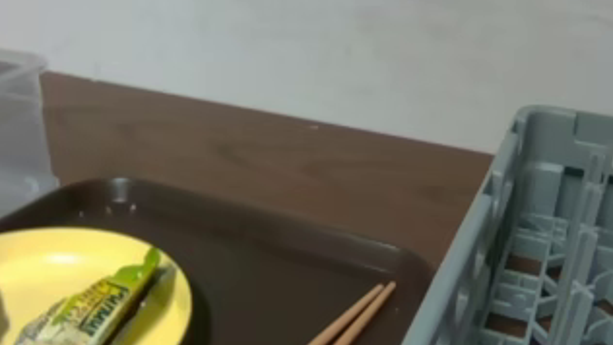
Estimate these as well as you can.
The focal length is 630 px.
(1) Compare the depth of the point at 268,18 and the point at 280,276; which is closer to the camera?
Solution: That would be the point at 280,276.
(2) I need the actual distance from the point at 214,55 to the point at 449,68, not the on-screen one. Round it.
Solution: Best guess: 0.25 metres.
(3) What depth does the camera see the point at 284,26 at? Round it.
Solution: About 0.65 metres.
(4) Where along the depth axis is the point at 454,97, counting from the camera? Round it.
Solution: Estimated at 0.60 metres.
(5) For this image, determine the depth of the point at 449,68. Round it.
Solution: Roughly 0.59 metres from the viewpoint.
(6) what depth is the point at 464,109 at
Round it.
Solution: 0.60 metres.
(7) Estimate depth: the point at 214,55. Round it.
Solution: Roughly 0.69 metres.
